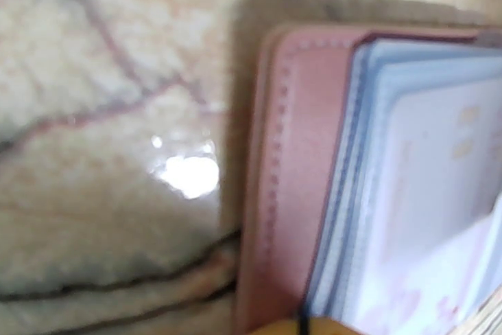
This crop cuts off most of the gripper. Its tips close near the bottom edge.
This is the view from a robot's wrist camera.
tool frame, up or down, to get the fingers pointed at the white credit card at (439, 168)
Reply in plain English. In the gripper's own frame, the vertical direction toward the white credit card at (439, 168) is up.
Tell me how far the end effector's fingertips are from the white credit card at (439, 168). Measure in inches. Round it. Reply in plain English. From the end effector fingertips to the white credit card at (439, 168) it is 2 in.
